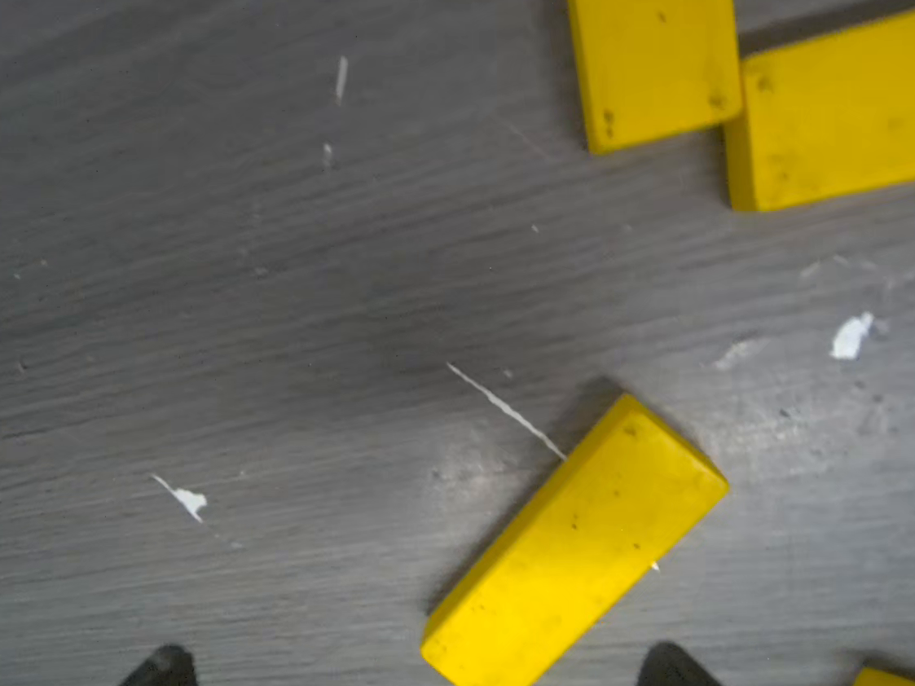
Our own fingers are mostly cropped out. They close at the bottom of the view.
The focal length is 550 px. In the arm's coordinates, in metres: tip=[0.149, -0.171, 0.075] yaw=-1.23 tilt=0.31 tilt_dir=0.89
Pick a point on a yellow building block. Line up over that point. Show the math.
Yellow building block: pixel (634, 486)
Going straight down, the gripper lands at: (439, 509)
Gap right in the picture ~ 0.048 m
Gap up in the picture ~ 0.017 m
Picture right, in the arm's axes = (cos(yaw), sin(yaw)) = (cos(-1.23), sin(-1.23)) = (0.334, -0.942)
Picture up, in the arm's axes = (-sin(yaw), cos(yaw)) = (0.942, 0.334)
Move = gap right * picture right + gap up * picture up = 0.048 * (0.334, -0.942) + 0.017 * (0.942, 0.334) = (0.032, -0.040) m
Target = tip + move = (0.149, -0.171) + (0.032, -0.040) = (0.181, -0.211) m
Distance to move = sqrt(0.032**2 + (-0.040)**2) = 0.051 m
Lined up already (within 0.02 m)? 0.051 >= 0.02, so no
